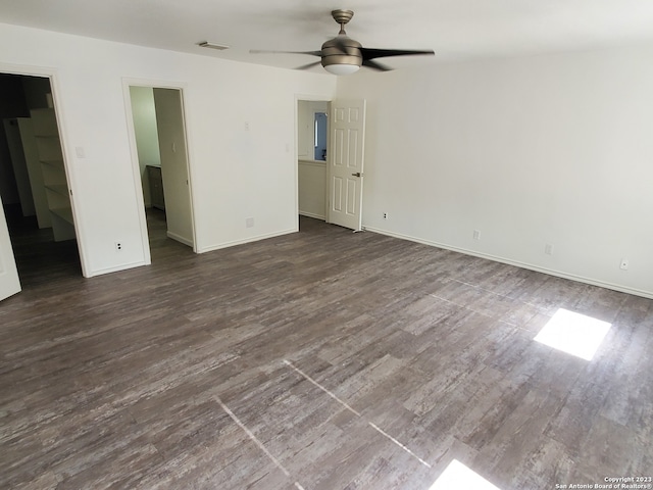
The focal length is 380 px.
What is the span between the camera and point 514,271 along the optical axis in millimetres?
4602

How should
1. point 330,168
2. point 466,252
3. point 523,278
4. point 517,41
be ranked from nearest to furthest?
point 517,41, point 523,278, point 466,252, point 330,168

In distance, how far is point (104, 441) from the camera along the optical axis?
6.66 feet

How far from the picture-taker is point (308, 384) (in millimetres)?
2508

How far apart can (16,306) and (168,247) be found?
2.01 metres

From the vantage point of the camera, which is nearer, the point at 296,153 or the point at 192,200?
the point at 192,200

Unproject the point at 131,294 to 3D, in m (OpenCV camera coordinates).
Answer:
(-1.97, 0.50, 3.82)

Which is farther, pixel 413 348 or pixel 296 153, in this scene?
pixel 296 153

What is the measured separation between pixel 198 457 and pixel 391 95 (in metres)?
5.09

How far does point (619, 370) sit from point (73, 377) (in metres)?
3.78

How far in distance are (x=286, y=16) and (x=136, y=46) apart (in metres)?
2.16

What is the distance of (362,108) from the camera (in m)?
5.66

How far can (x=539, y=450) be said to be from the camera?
1993 millimetres

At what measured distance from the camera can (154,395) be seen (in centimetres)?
238

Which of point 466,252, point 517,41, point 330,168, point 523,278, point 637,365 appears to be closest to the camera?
point 637,365

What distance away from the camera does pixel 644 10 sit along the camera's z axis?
2.57 meters

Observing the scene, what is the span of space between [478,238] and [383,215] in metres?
1.55

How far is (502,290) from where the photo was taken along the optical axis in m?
4.03

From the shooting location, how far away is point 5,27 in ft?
10.8

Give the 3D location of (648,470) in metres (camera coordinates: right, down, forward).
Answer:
(1.60, 1.12, 1.88)

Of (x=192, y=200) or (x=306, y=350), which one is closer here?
(x=306, y=350)

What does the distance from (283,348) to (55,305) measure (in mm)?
2297

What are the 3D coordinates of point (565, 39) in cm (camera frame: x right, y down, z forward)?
(214, -184, 339)
